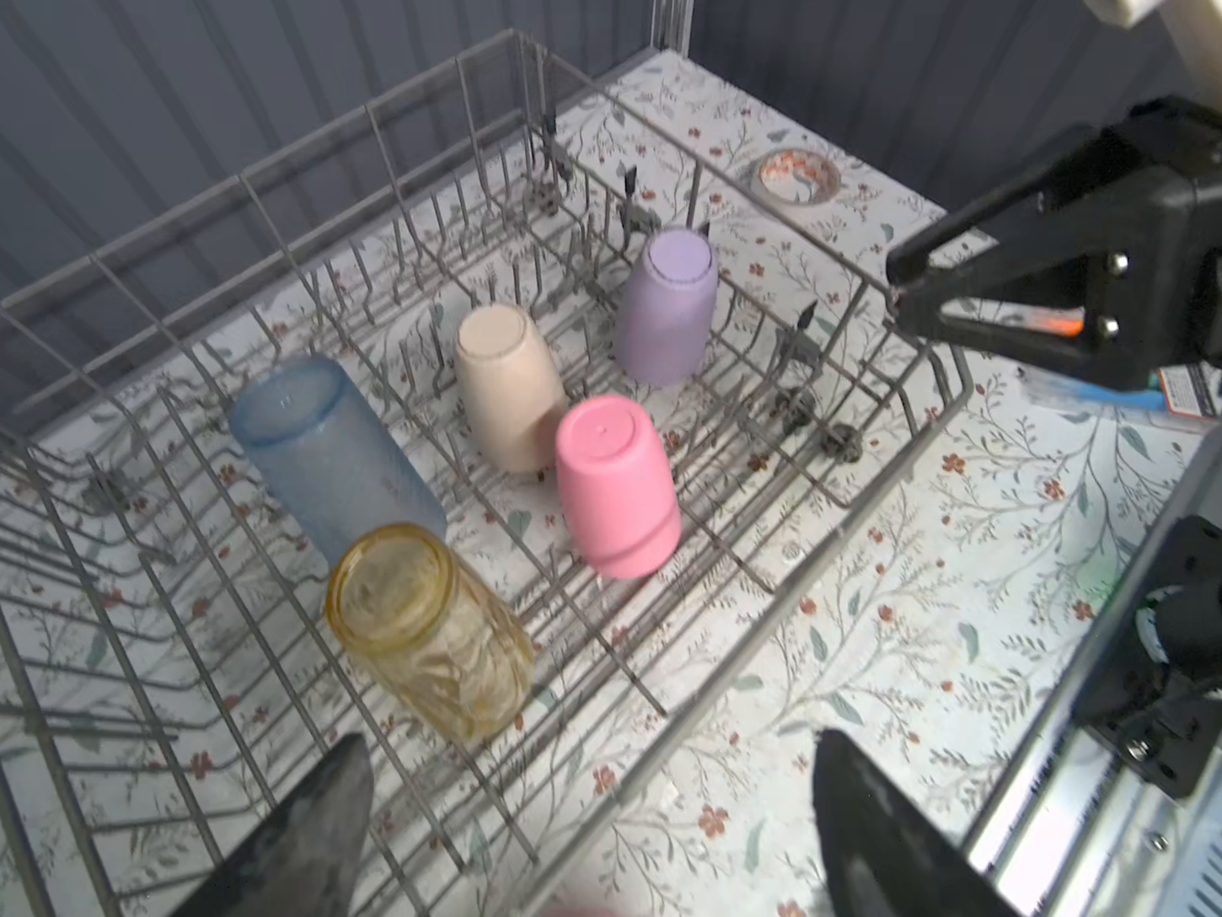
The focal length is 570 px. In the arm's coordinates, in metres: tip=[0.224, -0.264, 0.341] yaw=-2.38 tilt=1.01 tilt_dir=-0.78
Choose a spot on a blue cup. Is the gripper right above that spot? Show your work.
Blue cup: pixel (306, 427)
Spot straight below the gripper: (606, 797)
Error right in the image ≈ -0.154 m
Error up in the image ≈ 0.157 m
Image right, in the arm's axes = (cos(yaw), sin(yaw)) = (cos(-2.38), sin(-2.38)) = (-0.724, -0.690)
Image up, in the arm's axes = (-sin(yaw), cos(yaw)) = (0.690, -0.724)
Move = error right · image right + error up · image up = -0.154 · (-0.724, -0.690) + 0.157 · (0.690, -0.724) = (0.220, -0.007) m
New position = tip + move = (0.224, -0.264) + (0.220, -0.007) = (0.444, -0.271) m
Length of the move = √(0.220² + (-0.007)²) = 0.220 m
Lined up (within 0.02 m)? 0.220 ≥ 0.02, so no
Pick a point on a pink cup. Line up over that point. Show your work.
Pink cup: pixel (615, 484)
Spot straight below the gripper: (606, 797)
Error right in the image ≈ 0.010 m
Error up in the image ≈ 0.147 m
Image right, in the arm's axes = (cos(yaw), sin(yaw)) = (cos(-2.38), sin(-2.38)) = (-0.724, -0.690)
Image up, in the arm's axes = (-sin(yaw), cos(yaw)) = (0.690, -0.724)
Move = error right · image right + error up · image up = 0.010 · (-0.724, -0.690) + 0.147 · (0.690, -0.724) = (0.094, -0.113) m
New position = tip + move = (0.224, -0.264) + (0.094, -0.113) = (0.318, -0.377) m
Length of the move = √(0.094² + (-0.113)²) = 0.147 m
Lined up already (within 0.02 m)? 0.147 ≥ 0.02, so no
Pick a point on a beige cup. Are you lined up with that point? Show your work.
Beige cup: pixel (508, 378)
Spot straight below the gripper: (606, 797)
Error right in the image ≈ -0.058 m
Error up in the image ≈ 0.218 m
Image right, in the arm's axes = (cos(yaw), sin(yaw)) = (cos(-2.38), sin(-2.38)) = (-0.724, -0.690)
Image up, in the arm's axes = (-sin(yaw), cos(yaw)) = (0.690, -0.724)
Move = error right · image right + error up · image up = -0.058 · (-0.724, -0.690) + 0.218 · (0.690, -0.724) = (0.192, -0.118) m
New position = tip + move = (0.224, -0.264) + (0.192, -0.118) = (0.416, -0.382) m
Length of the move = √(0.192² + (-0.118)²) = 0.225 m
Lined up (within 0.02 m)? 0.225 ≥ 0.02, so no
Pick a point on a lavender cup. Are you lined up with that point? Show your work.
Lavender cup: pixel (666, 319)
Spot straight below the gripper: (606, 797)
Error right in the image ≈ 0.049 m
Error up in the image ≈ 0.273 m
Image right, in the arm's axes = (cos(yaw), sin(yaw)) = (cos(-2.38), sin(-2.38)) = (-0.724, -0.690)
Image up, in the arm's axes = (-sin(yaw), cos(yaw)) = (0.690, -0.724)
Move = error right · image right + error up · image up = 0.049 · (-0.724, -0.690) + 0.273 · (0.690, -0.724) = (0.153, -0.231) m
New position = tip + move = (0.224, -0.264) + (0.153, -0.231) = (0.377, -0.495) m
Length of the move = √(0.153² + (-0.231)²) = 0.277 m
Lined up (within 0.02 m)? 0.277 ≥ 0.02, so no
